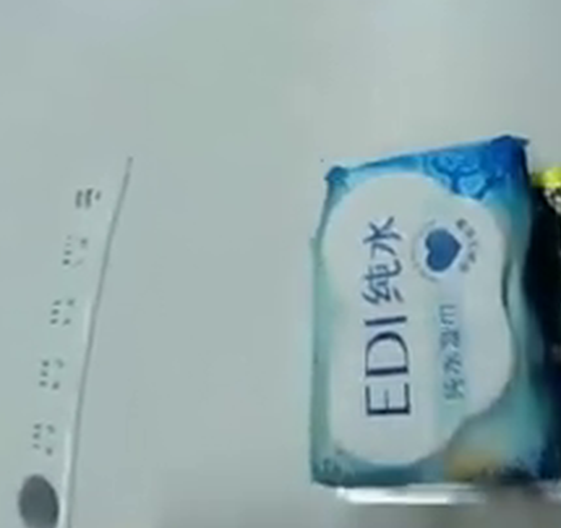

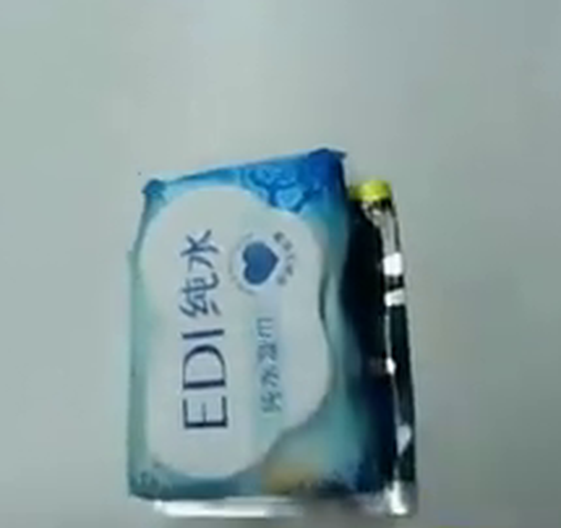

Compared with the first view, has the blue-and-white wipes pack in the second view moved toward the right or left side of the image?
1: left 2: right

1

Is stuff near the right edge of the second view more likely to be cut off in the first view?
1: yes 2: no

1

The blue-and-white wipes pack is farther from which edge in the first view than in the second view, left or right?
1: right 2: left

2

